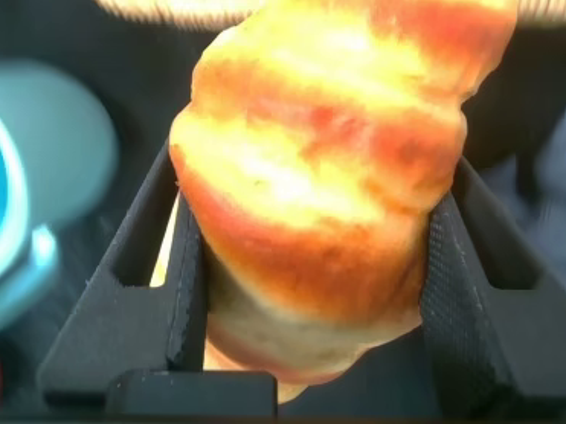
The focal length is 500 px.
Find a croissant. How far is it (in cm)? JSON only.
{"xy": [318, 131], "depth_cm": 8.0}
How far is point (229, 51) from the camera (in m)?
0.09
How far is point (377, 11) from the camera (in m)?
0.08
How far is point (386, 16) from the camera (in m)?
0.08
